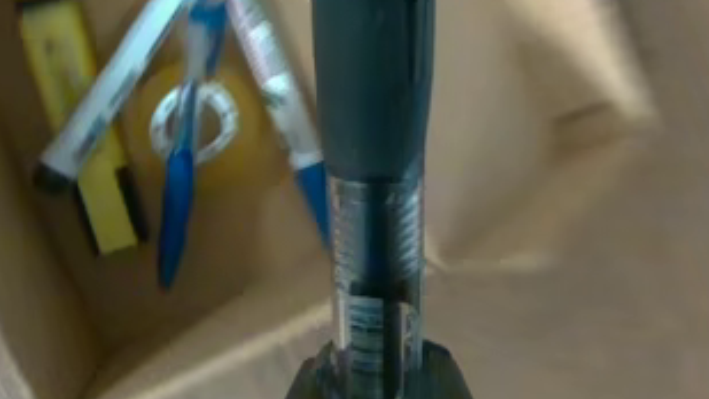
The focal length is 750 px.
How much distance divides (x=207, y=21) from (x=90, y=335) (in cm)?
14.4

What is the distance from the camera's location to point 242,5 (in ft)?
1.08

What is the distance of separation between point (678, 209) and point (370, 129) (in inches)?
13.86

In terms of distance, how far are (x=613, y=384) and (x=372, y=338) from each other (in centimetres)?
33.7

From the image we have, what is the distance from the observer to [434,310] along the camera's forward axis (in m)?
0.37

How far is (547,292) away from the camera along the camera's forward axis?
0.38 m

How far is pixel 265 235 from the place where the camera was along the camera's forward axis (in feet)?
1.16

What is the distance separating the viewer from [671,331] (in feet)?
1.28

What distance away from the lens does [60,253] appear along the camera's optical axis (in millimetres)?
336

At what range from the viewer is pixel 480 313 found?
14.66 inches

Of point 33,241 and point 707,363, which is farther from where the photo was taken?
point 707,363

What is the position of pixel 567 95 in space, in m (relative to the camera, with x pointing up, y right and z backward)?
(0.053, 0.107, -0.366)

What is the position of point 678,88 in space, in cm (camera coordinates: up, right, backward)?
(5.9, 17.1, -38.2)

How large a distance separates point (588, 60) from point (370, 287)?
0.29 metres

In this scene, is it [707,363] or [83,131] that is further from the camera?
[707,363]

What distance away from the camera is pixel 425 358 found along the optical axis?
90 mm

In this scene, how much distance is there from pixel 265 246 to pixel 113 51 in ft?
0.37

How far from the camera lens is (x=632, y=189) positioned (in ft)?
1.25

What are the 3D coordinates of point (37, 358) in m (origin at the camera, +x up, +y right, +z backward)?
(-0.053, -0.107, -0.262)

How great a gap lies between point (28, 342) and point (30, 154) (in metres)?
0.10

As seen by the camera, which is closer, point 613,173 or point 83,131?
point 83,131
